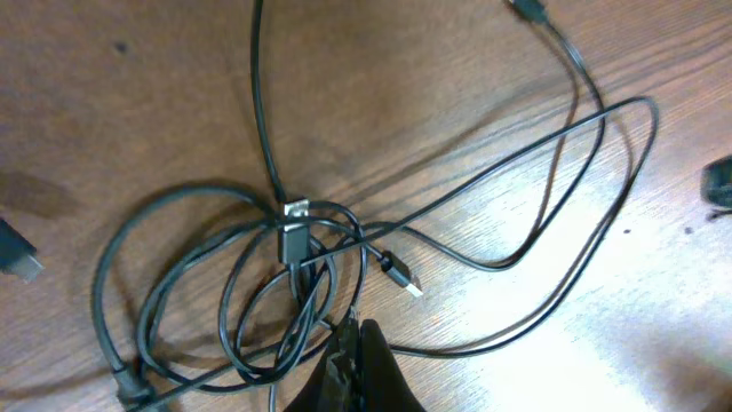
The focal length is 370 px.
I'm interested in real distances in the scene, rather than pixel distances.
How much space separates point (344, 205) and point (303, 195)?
0.022m

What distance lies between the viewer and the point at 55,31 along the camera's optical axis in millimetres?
144

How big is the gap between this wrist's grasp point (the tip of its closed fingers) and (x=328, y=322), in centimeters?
10.7

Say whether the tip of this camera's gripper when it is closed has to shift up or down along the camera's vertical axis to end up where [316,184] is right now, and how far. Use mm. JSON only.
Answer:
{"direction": "up", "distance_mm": 45}

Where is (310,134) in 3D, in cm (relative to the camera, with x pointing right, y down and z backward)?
(-2.7, -3.5, -18.1)

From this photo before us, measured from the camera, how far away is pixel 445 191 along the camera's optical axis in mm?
209

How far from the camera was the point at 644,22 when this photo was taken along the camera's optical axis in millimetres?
237

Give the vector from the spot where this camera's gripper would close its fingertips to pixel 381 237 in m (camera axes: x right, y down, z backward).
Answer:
(0.009, -0.017, -0.105)

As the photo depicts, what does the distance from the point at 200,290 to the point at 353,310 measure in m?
0.077

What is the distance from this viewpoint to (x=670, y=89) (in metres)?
0.254

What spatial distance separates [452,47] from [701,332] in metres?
0.317

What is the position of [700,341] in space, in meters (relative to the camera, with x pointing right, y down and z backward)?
(0.277, 0.112, -0.305)

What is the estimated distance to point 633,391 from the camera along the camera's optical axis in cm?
28.7

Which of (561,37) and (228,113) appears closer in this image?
(228,113)

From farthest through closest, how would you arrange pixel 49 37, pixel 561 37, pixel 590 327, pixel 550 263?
pixel 590 327
pixel 550 263
pixel 561 37
pixel 49 37

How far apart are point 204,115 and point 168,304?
0.089 m

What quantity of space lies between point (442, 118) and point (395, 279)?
91 mm

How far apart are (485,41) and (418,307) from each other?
153 mm

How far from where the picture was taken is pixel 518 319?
0.239 m

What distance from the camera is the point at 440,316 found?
21.9 cm

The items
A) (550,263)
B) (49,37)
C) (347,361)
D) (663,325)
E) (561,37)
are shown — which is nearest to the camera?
(347,361)

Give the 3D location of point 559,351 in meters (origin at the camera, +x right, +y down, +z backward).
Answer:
(0.134, 0.100, -0.255)

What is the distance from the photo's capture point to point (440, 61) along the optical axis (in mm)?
197

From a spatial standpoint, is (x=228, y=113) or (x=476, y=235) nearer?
(x=228, y=113)

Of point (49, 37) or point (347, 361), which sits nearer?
point (347, 361)

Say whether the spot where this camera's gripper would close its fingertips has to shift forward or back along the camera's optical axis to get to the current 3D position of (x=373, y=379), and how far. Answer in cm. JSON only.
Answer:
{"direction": "back", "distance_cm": 3.1}

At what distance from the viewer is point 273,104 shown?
174 millimetres
